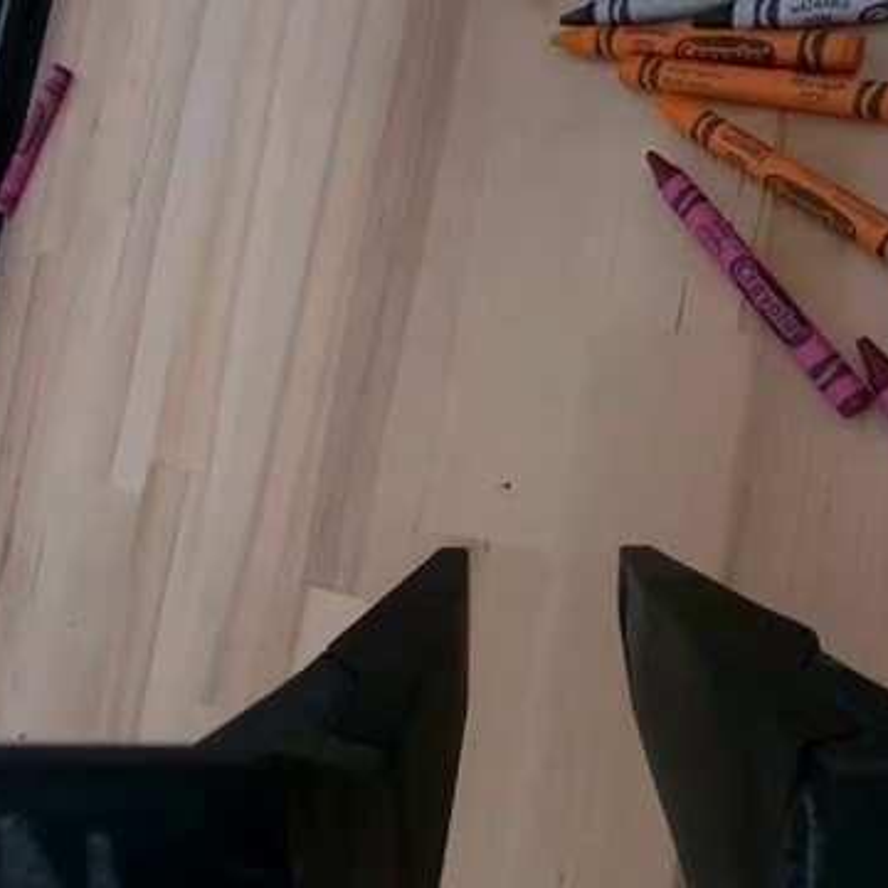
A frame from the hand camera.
The end effector points straight at the maroon crayon at (55, 87) after shifting 22.8 centimetres to the left and 9.1 centimetres up.
Seen from the wrist camera, the purple crayon at (817, 358) is offset from the fingertips by 6.9 centimetres to the right.
Seen from the wrist camera, the purple crayon at (817, 358) sits off the gripper axis vertically, at 1.1 centimetres up.
